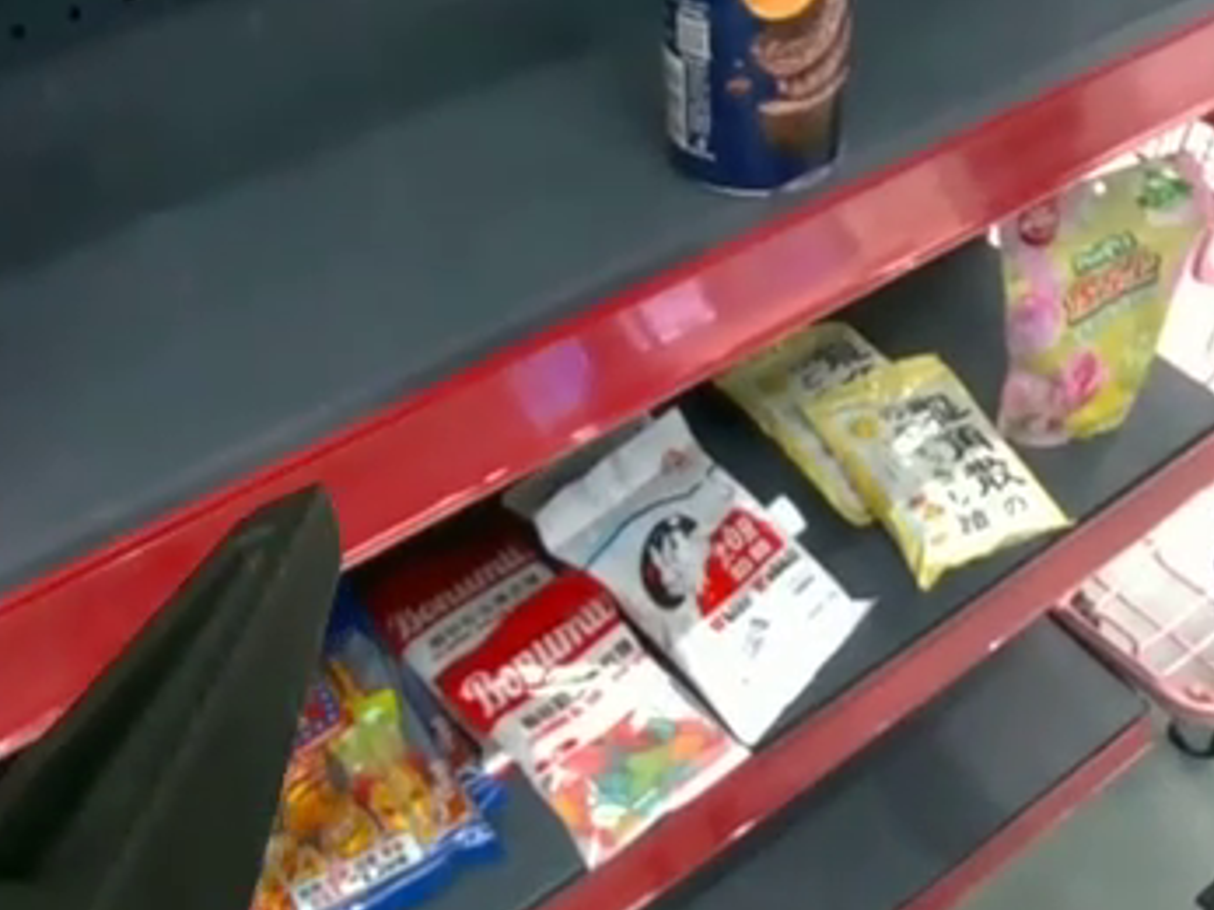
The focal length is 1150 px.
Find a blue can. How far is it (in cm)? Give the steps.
Location: (729, 138)
Endpoints: (666, 64), (848, 64)
Apparent span = 848 - 666 = 182 px
Actual span ≈ 6.2 cm
Depth = focal length × actual span / apparent span = 1150 × 6.2 / 182 = 39.2 cm
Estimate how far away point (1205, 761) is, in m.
1.27
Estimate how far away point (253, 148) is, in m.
0.45
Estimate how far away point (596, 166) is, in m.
0.43
